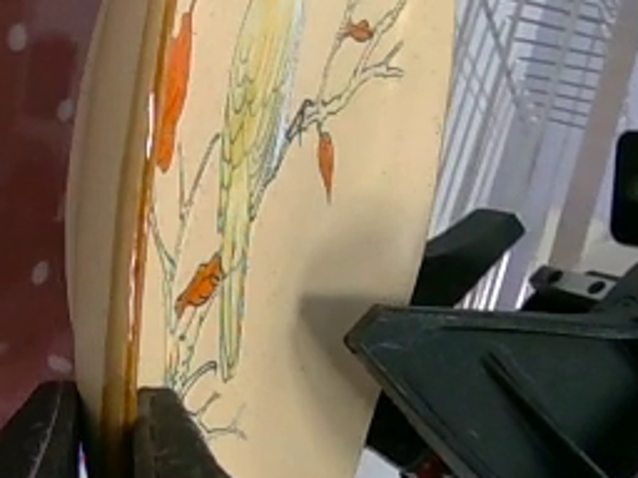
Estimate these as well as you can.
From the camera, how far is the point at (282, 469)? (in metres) 0.221
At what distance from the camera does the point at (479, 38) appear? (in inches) 25.5
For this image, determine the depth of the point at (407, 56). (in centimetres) 26.0
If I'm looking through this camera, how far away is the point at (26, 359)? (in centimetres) 25.3
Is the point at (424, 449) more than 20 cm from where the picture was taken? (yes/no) yes
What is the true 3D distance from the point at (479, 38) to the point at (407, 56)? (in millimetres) 403
